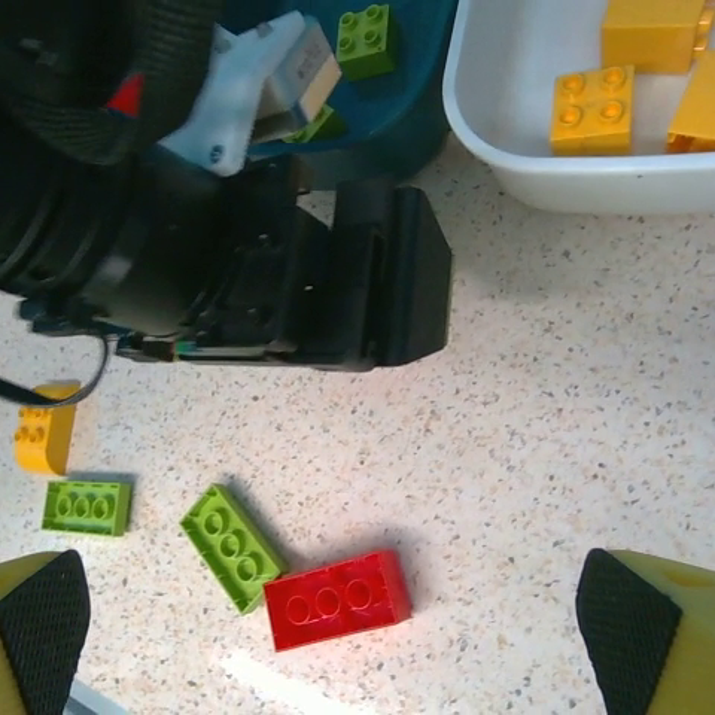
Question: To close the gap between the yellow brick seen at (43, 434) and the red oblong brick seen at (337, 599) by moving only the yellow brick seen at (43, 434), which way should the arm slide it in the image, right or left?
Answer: right

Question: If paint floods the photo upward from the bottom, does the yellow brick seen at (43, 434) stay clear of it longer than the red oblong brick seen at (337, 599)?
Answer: yes

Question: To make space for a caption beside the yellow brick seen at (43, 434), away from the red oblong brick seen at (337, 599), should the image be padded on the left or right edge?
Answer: left

